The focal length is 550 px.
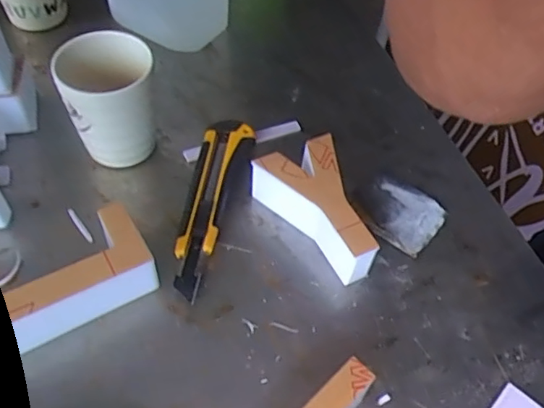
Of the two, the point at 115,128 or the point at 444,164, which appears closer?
the point at 115,128

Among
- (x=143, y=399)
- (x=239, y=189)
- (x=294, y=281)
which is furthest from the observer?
(x=239, y=189)

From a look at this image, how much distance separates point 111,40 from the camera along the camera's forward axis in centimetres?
43.5

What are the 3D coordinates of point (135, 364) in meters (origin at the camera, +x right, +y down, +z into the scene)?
(-0.092, 0.108, 0.370)

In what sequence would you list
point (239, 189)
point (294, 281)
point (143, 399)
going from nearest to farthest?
point (143, 399)
point (294, 281)
point (239, 189)

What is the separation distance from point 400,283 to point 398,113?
17.8cm

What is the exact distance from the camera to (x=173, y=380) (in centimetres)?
36.5

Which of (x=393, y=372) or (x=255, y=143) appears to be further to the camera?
(x=255, y=143)

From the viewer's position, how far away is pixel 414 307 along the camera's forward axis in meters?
0.402

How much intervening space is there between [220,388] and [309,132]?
24.7cm

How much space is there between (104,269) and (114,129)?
117mm

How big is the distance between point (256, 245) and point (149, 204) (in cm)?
9.6

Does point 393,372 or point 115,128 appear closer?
point 393,372

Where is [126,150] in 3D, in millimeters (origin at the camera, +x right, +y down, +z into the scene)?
(-119, -44, 448)

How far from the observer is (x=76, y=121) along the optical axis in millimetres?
423

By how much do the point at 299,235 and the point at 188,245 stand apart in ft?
0.291

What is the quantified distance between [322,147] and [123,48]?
0.580 ft

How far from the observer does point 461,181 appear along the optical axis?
47.3 centimetres

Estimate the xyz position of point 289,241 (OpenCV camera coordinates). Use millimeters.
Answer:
(14, 30, 434)

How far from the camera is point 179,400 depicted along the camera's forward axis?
358 millimetres

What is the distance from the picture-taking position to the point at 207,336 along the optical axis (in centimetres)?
38.3

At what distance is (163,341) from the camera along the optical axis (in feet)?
1.252

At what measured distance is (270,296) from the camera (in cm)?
40.1
